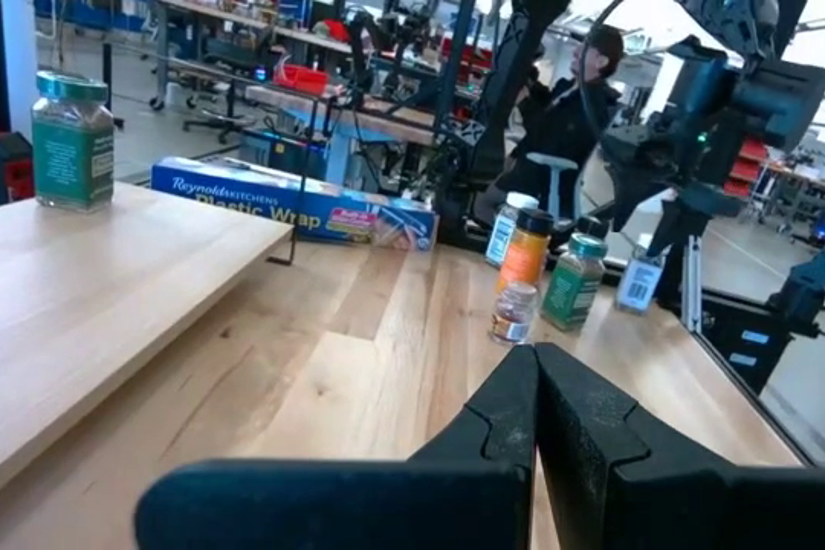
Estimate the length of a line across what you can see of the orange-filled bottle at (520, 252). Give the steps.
Real size: about 4.9 cm
Edges: (507, 248), (545, 260)
Size in the image = sqrt((545 - 507)^2 + (260 - 248)^2) = 40 px
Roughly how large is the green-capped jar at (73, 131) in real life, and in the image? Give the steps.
Real size: about 10.6 cm
Edges: (73, 77), (73, 208)
Size in the image = 208 - 77 = 131 px
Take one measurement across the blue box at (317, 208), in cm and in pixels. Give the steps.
Real size: about 34.5 cm
Edges: (151, 170), (434, 235)
Size in the image = sqrt((434 - 151)^2 + (235 - 170)^2) = 290 px
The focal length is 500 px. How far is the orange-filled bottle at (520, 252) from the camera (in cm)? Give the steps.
Distance from the camera = focal length * real size / size in the image = 500 * 4.9 / 40 = 61.2 cm
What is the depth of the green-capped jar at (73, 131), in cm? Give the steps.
Distance from the camera = focal length * real size / size in the image = 500 * 10.6 / 131 = 40.5 cm
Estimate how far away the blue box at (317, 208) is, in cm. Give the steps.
Distance from the camera = focal length * real size / size in the image = 500 * 34.5 / 290 = 59.5 cm
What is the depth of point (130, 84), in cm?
351.9
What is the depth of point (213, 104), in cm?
358.7
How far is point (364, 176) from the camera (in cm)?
242.3
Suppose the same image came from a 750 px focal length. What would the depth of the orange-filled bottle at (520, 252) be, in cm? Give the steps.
Distance from the camera = focal length * real size / size in the image = 750 * 4.9 / 40 = 91.9 cm
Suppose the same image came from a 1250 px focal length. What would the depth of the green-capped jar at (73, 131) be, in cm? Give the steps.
Distance from the camera = focal length * real size / size in the image = 1250 * 10.6 / 131 = 101.1 cm
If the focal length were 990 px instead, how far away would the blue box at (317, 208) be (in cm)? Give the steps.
Distance from the camera = focal length * real size / size in the image = 990 * 34.5 / 290 = 117.8 cm
